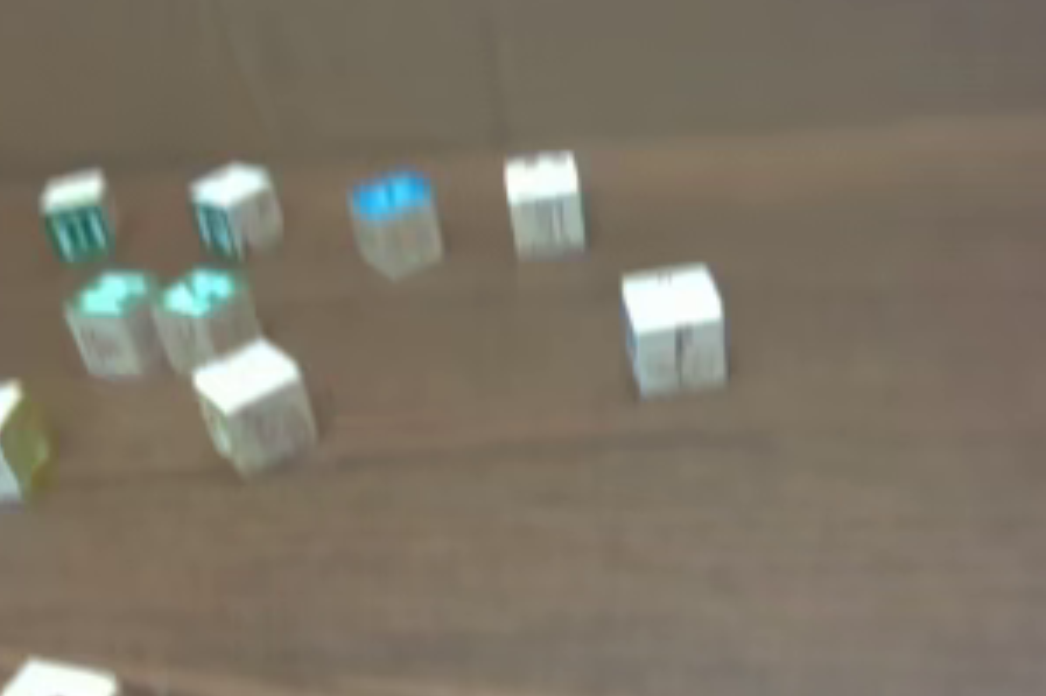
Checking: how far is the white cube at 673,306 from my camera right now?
The white cube at 673,306 sits about 15.2in away.
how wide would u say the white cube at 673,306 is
That'd be about 1.2in.
